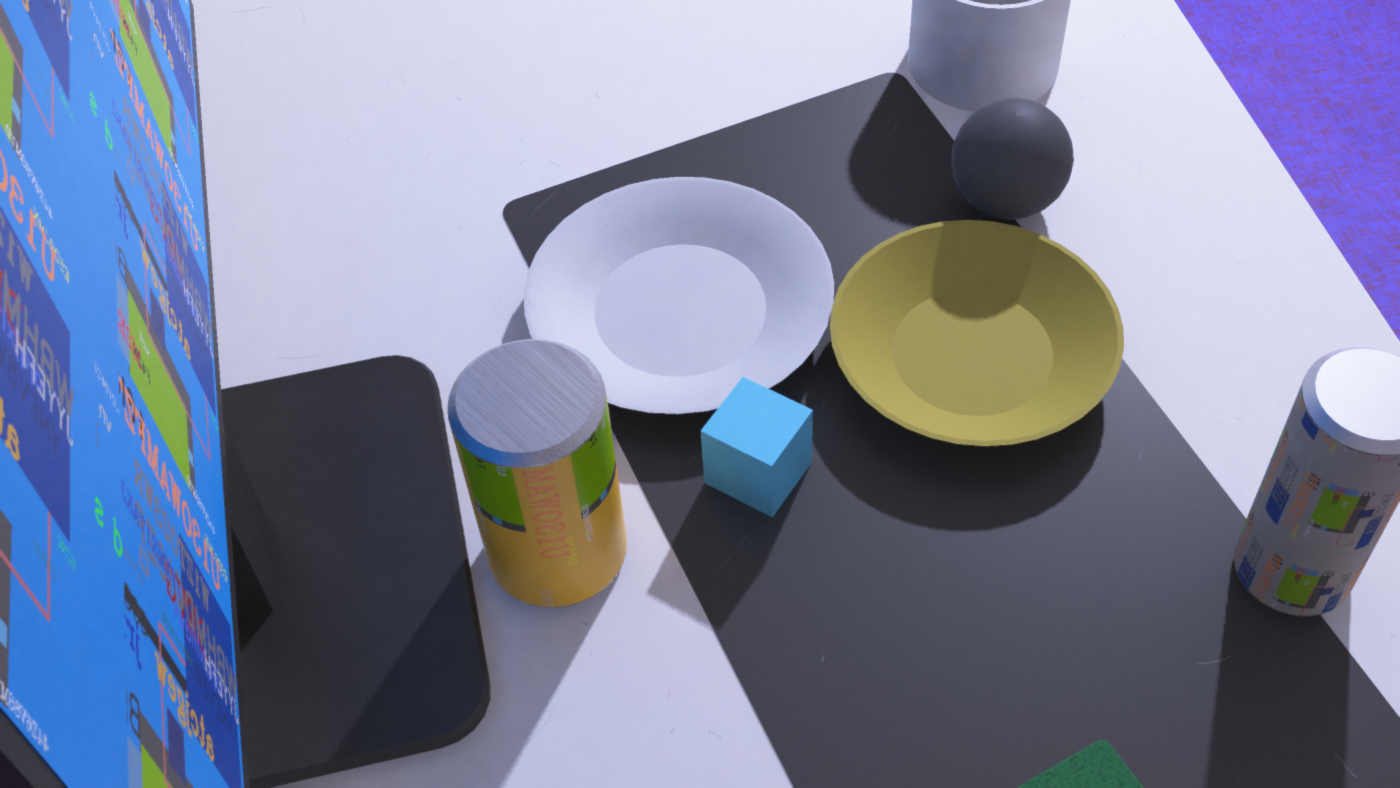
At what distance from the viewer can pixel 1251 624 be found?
0.74 meters

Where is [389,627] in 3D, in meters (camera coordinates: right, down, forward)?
(-0.140, 0.105, 0.747)

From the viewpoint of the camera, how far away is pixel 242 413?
0.82 m

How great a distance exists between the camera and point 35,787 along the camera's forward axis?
0.36 metres

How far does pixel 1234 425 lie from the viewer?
80.7 cm

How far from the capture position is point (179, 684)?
0.51 m

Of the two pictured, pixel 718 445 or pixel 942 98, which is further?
pixel 942 98

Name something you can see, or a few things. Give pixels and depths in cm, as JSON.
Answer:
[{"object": "ball", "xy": [1012, 158], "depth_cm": 84.5}, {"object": "plate", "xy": [682, 291], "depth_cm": 86.7}]

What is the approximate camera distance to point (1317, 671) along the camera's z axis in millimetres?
725

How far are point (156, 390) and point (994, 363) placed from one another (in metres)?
0.43

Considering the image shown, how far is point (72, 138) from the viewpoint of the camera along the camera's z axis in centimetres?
51.9

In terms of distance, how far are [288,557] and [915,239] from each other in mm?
353

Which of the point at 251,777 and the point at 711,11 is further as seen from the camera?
the point at 711,11

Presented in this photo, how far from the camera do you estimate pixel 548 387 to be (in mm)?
684

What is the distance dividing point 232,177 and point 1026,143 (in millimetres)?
442

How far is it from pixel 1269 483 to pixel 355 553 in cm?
41.0

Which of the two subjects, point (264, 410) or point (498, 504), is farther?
point (264, 410)

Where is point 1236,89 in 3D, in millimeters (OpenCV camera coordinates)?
(699, -397, 2154)
